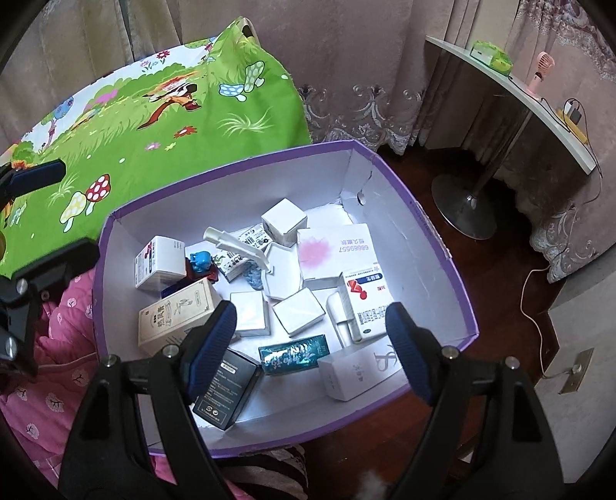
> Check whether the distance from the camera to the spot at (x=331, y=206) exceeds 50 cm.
No.
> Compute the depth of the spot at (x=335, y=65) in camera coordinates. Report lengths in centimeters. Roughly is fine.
61 cm.
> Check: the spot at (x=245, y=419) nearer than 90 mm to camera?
No.
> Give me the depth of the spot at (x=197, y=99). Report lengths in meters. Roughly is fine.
0.33 m.
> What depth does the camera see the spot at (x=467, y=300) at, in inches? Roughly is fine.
6 in.
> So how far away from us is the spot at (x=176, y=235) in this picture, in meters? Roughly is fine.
0.27 m.
